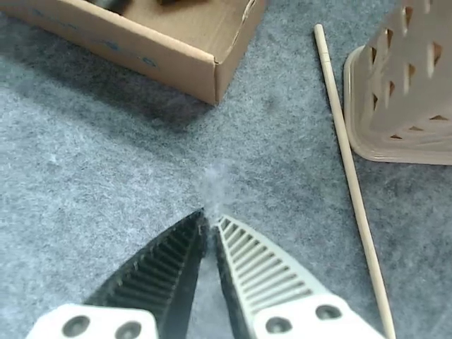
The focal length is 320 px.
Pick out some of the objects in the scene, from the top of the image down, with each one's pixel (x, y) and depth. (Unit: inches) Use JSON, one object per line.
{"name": "brown cardboard box", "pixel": [195, 48], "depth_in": 5.6}
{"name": "beige plastic basket", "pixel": [397, 98], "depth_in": 5.5}
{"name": "wooden stick", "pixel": [372, 261], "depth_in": 6.9}
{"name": "dark object", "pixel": [161, 278], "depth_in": 3.7}

